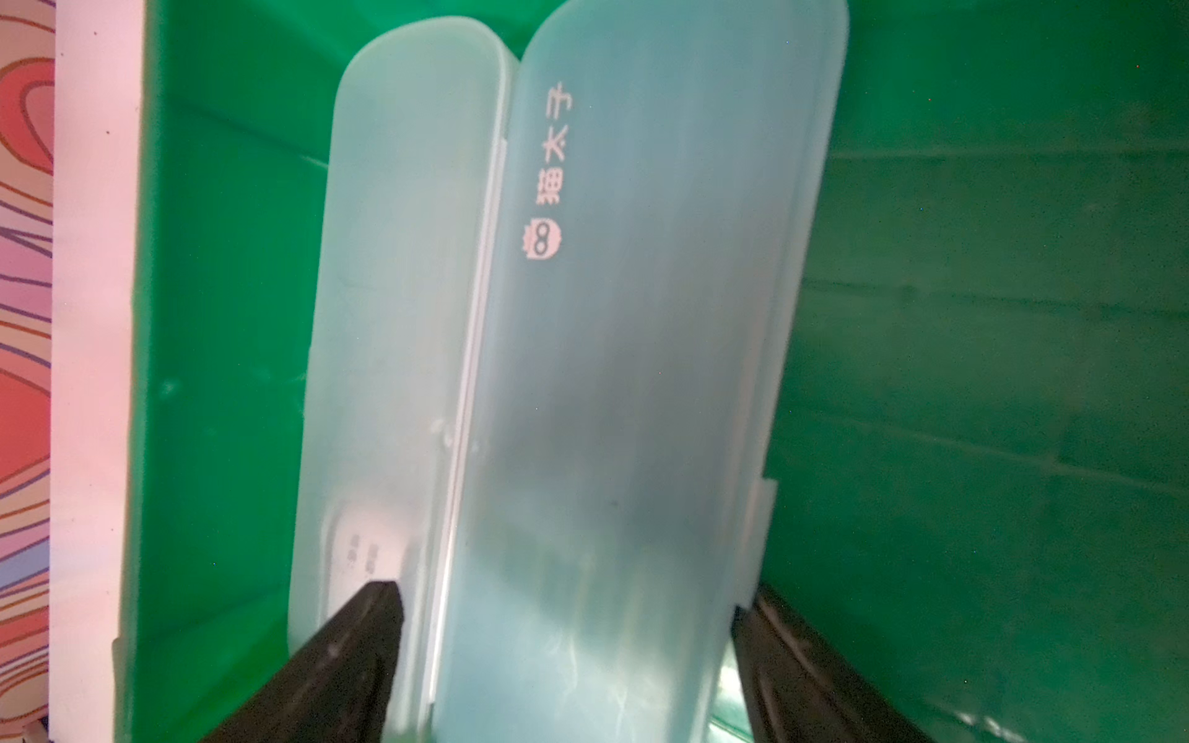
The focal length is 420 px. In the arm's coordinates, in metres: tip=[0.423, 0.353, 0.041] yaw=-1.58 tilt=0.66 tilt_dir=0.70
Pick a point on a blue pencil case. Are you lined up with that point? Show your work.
Blue pencil case: pixel (644, 322)
Where the gripper would land if it went straight down: (604, 585)
Gap right in the picture ≈ 0.009 m
Gap up in the picture ≈ 0.062 m
Picture right, in the arm's axes = (cos(yaw), sin(yaw)) = (cos(-1.58), sin(-1.58)) = (-0.009, -1.000)
Picture up, in the arm's axes = (-sin(yaw), cos(yaw)) = (1.000, -0.009)
Move = gap right * picture right + gap up * picture up = 0.009 * (-0.009, -1.000) + 0.062 * (1.000, -0.009) = (0.062, -0.010) m
Goal = tip + move = (0.423, 0.353) + (0.062, -0.010) = (0.485, 0.343) m
Distance to move = sqrt(0.062^2 + (-0.010)^2) = 0.063 m
Lined up (within 0.02 m)? 0.063 >= 0.02, so no
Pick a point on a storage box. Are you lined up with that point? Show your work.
Storage box: pixel (966, 322)
Where the gripper would land if it went straight down: (604, 585)
Gap right in the picture ≈ 0.074 m
Gap up in the picture ≈ 0.061 m
Picture right, in the arm's axes = (cos(yaw), sin(yaw)) = (cos(-1.58), sin(-1.58)) = (-0.009, -1.000)
Picture up, in the arm's axes = (-sin(yaw), cos(yaw)) = (1.000, -0.009)
Move = gap right * picture right + gap up * picture up = 0.074 * (-0.009, -1.000) + 0.061 * (1.000, -0.009) = (0.060, -0.075) m
Goal = tip + move = (0.423, 0.353) + (0.060, -0.075) = (0.483, 0.278) m
Distance to move = sqrt(0.060^2 + (-0.075)^2) = 0.096 m
Lined up (within 0.02 m)? 0.096 >= 0.02, so no
